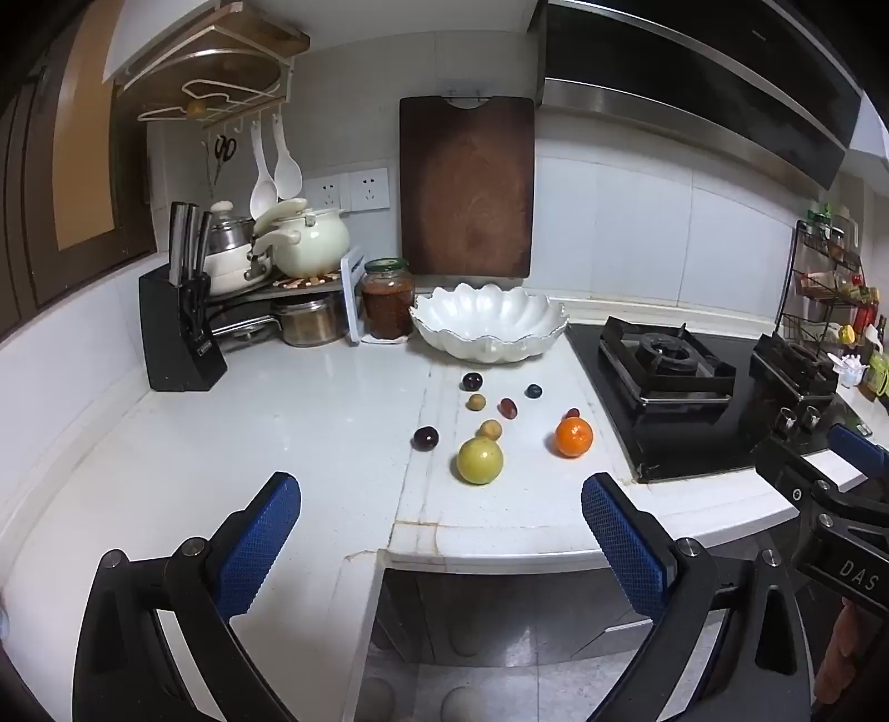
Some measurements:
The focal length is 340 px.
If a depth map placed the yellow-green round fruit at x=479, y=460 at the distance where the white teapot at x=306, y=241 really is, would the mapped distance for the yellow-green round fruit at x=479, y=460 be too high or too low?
too high
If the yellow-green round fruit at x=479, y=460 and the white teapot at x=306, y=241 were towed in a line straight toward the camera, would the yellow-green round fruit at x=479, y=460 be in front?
yes
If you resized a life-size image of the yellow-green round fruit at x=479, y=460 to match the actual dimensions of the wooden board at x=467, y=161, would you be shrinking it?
no
